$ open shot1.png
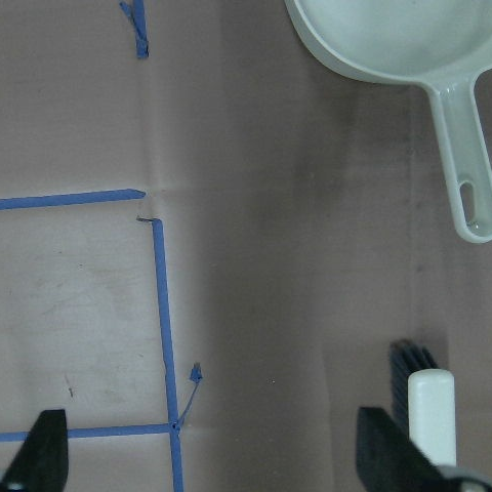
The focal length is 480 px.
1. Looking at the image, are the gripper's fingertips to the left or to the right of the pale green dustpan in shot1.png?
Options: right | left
left
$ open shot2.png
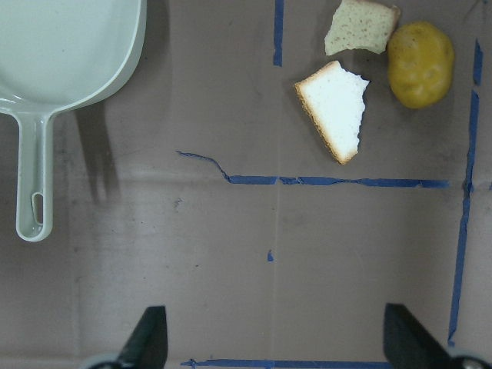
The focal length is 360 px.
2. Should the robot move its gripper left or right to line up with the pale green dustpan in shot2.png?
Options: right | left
left
